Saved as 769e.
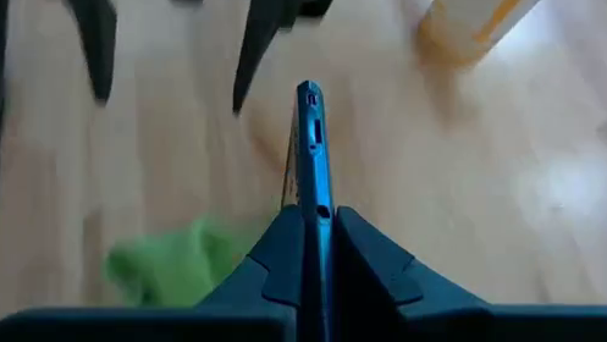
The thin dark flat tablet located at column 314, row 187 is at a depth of 10.7 centimeters.
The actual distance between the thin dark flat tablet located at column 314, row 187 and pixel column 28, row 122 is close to 31.6 centimeters.
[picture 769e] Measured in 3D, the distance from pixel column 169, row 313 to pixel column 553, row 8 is 57.3 centimeters.
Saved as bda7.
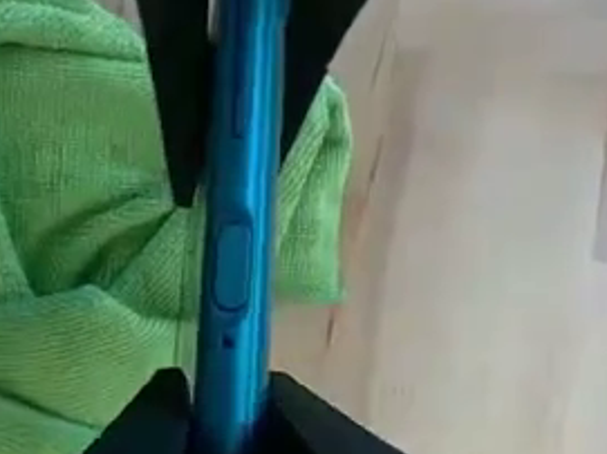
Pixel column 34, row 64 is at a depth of 21.7 centimeters.
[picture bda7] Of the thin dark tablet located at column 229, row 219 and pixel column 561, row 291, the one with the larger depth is pixel column 561, row 291.
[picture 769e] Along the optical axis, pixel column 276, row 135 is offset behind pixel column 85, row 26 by 14.1 centimeters.
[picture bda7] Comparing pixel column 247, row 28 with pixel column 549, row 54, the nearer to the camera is pixel column 247, row 28.
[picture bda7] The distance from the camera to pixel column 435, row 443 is 28.8 centimeters.
